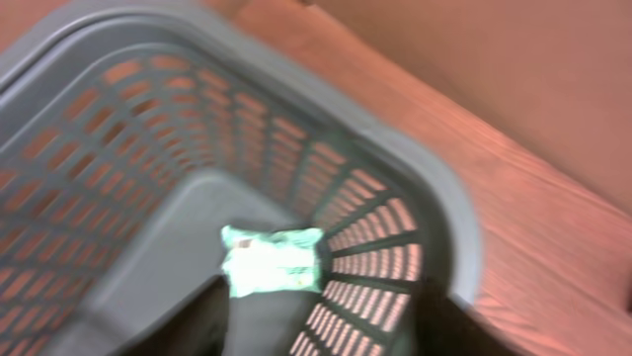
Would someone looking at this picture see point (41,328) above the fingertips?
No.
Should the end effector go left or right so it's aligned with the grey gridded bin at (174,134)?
Left, no doubt.
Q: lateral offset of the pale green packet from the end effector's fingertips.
It's 2 in to the left.
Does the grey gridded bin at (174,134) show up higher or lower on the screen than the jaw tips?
In the photo, the grey gridded bin at (174,134) appears higher than the jaw tips.
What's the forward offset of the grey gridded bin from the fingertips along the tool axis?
Looks like 10 in.
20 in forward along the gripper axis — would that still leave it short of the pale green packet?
no
